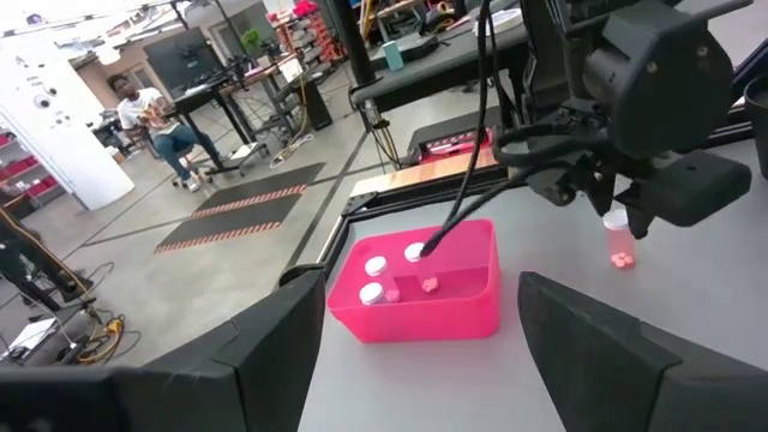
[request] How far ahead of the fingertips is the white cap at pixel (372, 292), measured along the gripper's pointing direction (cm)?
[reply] About 28.2 centimeters, forward only.
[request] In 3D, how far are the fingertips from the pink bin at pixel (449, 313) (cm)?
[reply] That's about 29.1 centimeters.
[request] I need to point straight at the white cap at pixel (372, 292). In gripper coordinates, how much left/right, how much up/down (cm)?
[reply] The gripper should go 2.8 centimeters left and 16.8 centimeters down.
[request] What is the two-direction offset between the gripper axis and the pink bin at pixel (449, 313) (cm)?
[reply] The in-plane displacement from the gripper axis to the pink bin at pixel (449, 313) amounts to 5.1 centimeters right and 16.4 centimeters down.
